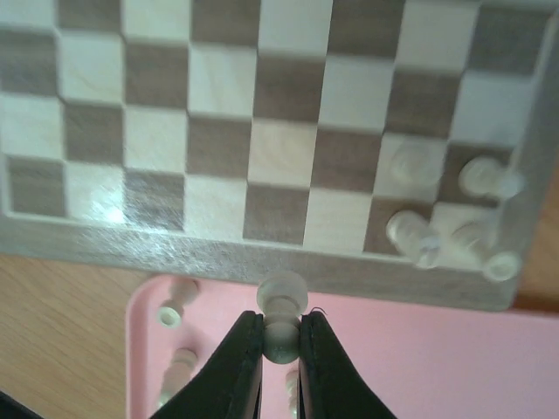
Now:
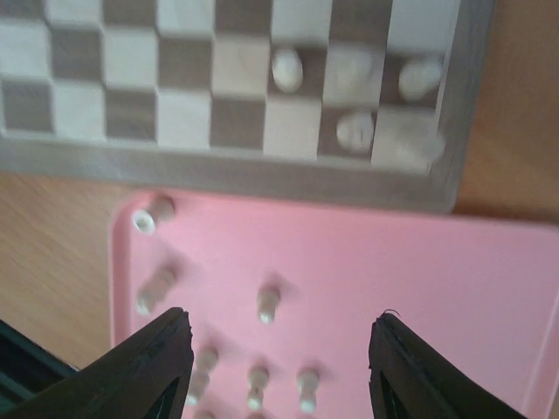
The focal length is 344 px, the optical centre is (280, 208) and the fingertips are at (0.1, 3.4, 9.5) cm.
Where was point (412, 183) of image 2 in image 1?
[467, 283]
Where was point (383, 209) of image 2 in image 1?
[433, 306]
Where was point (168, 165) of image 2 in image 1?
[195, 254]
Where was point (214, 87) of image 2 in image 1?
[250, 175]
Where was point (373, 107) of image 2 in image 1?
[429, 203]
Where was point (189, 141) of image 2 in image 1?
[221, 231]
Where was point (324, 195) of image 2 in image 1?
[368, 290]
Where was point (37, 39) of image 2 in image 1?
[50, 116]
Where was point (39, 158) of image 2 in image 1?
[49, 242]
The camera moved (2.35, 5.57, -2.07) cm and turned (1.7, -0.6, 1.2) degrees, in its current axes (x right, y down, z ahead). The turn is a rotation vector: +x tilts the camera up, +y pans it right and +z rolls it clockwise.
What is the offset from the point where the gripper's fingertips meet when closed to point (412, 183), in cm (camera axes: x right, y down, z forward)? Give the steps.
Match in image 1: (467, 283)
Lens distortion: small
Corrected for the turn = (467, 283) rotated by (-1.7, 0.6, -1.2) degrees = (475, 290)
Shift in y = 290 − 183 = 107 px
Pixels from centre = 290 − 208 = 82 px
Depth = (focal length × move down − pixels from centre × move ahead) / shift = (344 × 5.57 − 82 × (-2.07)) / 107 = (1916.08 − (-169.74)) / 107 = 2085.82 / 107 = 19.5 cm
Right of the camera = (x − centre x) × depth / focal length = (412 − 280) × 19.5 / 344 = 7.5 cm
Down from the camera = (y − centre y) × depth / focal length = (183 − 208) × 19.5 / 344 = -1.4 cm
Offset = (right, down, depth) − fingertips = (7.5, -1.4, 19.5) − (0.1, 3.4, 9.5) = (7.4, -4.8, 10.0) cm
Between the fingers? no
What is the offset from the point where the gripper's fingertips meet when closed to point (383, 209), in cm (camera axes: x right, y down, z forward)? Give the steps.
Match in image 1: (433, 306)
Lens distortion: small
Corrected for the turn = (433, 306) rotated by (-1.7, 0.6, -1.2) degrees = (441, 314)
Shift in y = 314 − 209 = 105 px
Pixels from centre = 314 − 208 = 106 px
Depth = (focal length × move down − pixels from centre × move ahead) / shift = (344 × 5.57 − 106 × (-2.07)) / 105 = (1916.08 − (-219.42)) / 105 = 2135.5 / 105 = 20.3 cm
Right of the camera = (x − centre x) × depth / focal length = (383 − 280) × 20.3 / 344 = 6.1 cm
Down from the camera = (y − centre y) × depth / focal length = (209 − 208) × 20.3 / 344 = 0.1 cm
Offset = (right, down, depth) − fingertips = (6.1, 0.1, 20.3) − (0.1, 3.4, 9.5) = (6.0, -3.3, 10.8) cm
Between the fingers? no
